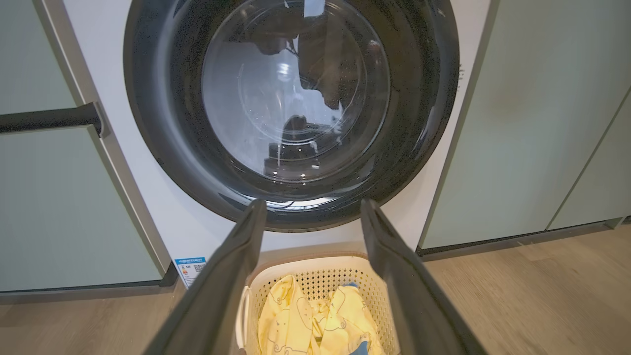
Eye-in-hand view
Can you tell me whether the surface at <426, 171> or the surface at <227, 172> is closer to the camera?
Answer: surface at <227, 172>
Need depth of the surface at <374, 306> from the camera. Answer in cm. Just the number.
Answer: 51.9
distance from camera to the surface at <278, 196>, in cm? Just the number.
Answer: 44.5
